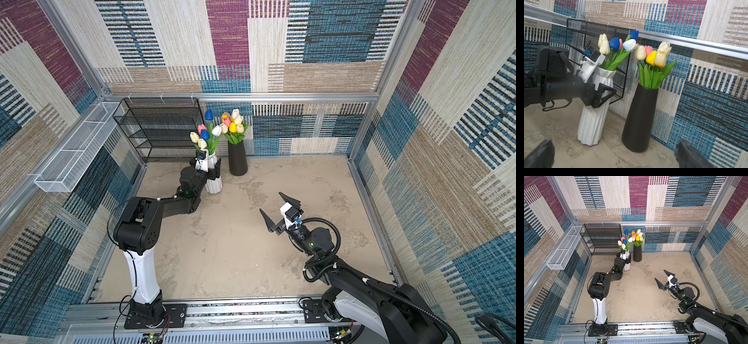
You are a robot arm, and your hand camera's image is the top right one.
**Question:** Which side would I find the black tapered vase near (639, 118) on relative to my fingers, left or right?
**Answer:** Right.

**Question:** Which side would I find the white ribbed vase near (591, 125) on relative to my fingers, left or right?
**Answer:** Left.

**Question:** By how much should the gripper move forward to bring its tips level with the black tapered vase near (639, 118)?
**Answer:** 0.295 m.

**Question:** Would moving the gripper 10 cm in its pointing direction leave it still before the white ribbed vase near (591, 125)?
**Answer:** Yes.

